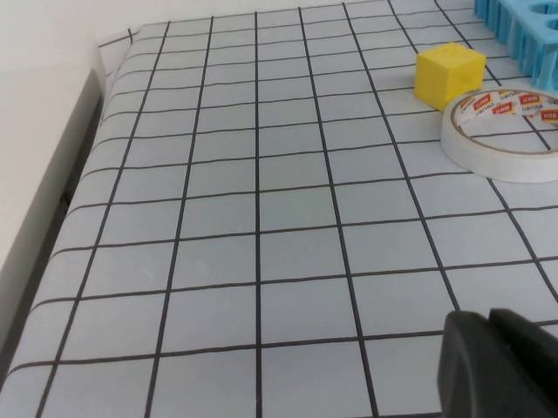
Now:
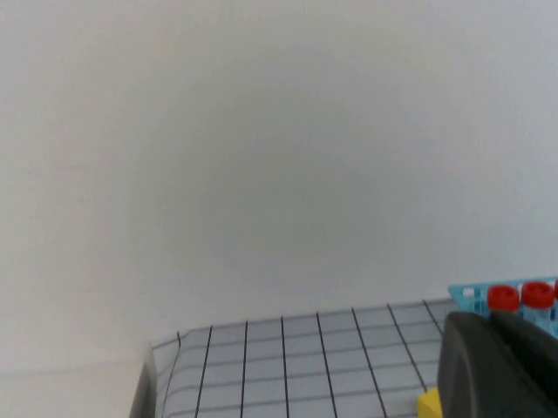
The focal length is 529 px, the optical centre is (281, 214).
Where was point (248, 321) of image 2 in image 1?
[214, 16]
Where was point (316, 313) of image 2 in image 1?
[298, 7]
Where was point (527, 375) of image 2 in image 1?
on the gripper
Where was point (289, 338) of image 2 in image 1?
[264, 29]
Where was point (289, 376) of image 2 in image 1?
[261, 61]
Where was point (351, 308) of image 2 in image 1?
[342, 2]
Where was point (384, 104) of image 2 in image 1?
out of view
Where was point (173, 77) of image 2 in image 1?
out of view
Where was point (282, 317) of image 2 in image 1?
[257, 12]
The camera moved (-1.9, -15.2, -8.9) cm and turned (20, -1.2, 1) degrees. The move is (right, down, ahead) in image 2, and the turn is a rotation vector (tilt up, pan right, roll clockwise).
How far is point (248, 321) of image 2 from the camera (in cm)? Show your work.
In image 1: (214, 16)
Lens distortion: small
With the camera's turn undone = (214, 16) rotated by (-20, 1.2, -1) degrees = (228, 210)
Disparity in y = 210 - 321 = -111 px
Pixels from centre = 210 - 214 = -4 px
Depth = (focal length * move down - pixels from centre * move ahead) / disparity = (529 * (-15.2) - (-4) * (-8.9)) / (-111) = (-8040.8 - 35.6) / (-111) = -8076.4 / (-111) = 72.8 cm
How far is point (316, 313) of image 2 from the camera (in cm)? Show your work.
In image 1: (298, 7)
Lens distortion: small
With the camera's turn undone = (298, 7) rotated by (-20, 1.2, -1) degrees = (306, 201)
Disparity in y = 201 - 313 = -112 px
Pixels from centre = 201 - 214 = -13 px
Depth = (focal length * move down - pixels from centre * move ahead) / disparity = (529 * (-15.2) - (-13) * (-8.9)) / (-112) = (-8040.8 - 115.7) / (-112) = -8156.5 / (-112) = 72.8 cm
